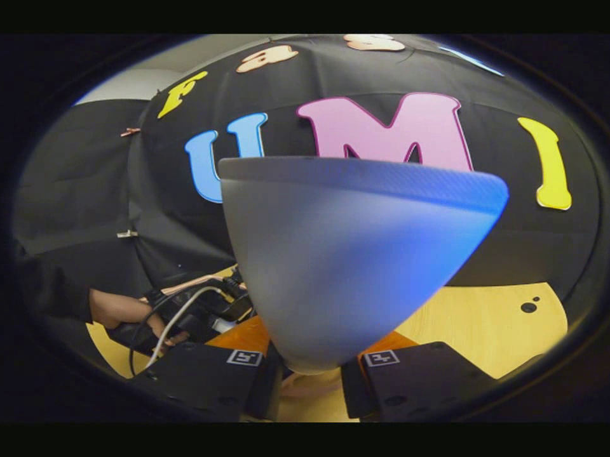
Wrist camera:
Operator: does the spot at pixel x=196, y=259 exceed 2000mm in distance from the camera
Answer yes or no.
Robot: No
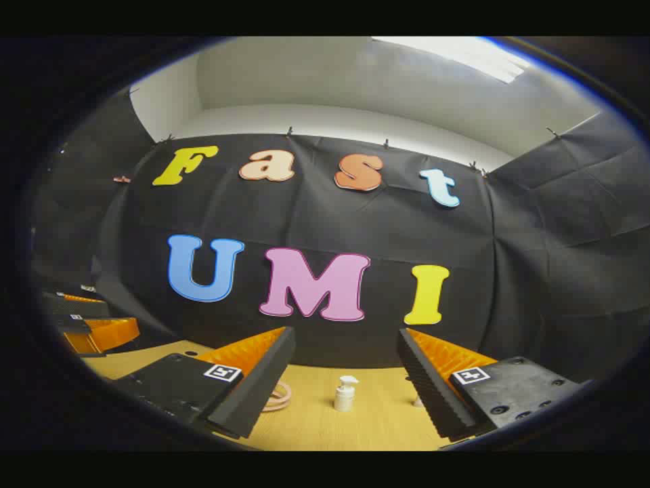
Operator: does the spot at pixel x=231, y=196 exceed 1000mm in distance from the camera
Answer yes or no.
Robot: No
